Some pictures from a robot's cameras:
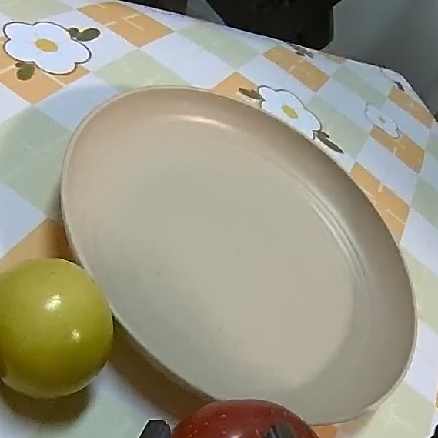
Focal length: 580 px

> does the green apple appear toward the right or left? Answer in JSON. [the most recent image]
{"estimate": "left"}
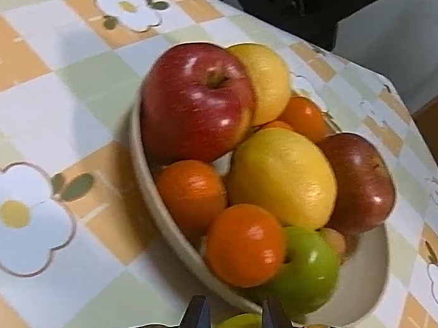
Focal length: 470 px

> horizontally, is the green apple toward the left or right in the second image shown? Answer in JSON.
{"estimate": "right"}
